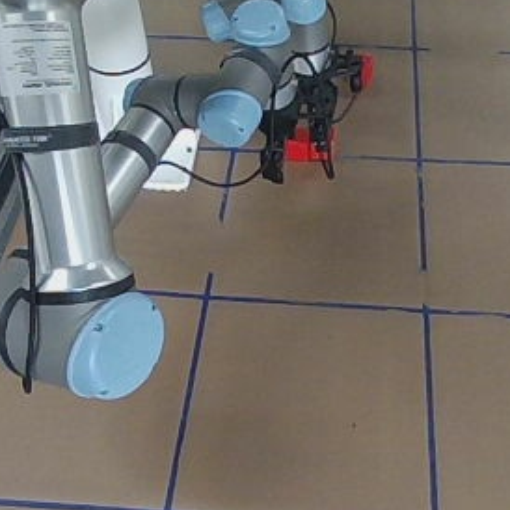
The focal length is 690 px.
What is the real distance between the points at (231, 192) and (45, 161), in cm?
77.0
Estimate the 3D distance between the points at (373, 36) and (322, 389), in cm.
102.4
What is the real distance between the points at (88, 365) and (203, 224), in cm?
71.1
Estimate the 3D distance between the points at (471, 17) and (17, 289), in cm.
147.2
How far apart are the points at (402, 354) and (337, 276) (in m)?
0.202
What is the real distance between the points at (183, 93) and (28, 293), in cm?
38.6
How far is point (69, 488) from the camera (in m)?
1.045
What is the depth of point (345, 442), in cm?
109.0
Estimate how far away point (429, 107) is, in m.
1.566
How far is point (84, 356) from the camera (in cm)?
68.3
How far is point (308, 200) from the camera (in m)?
1.395
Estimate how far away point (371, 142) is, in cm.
150.0
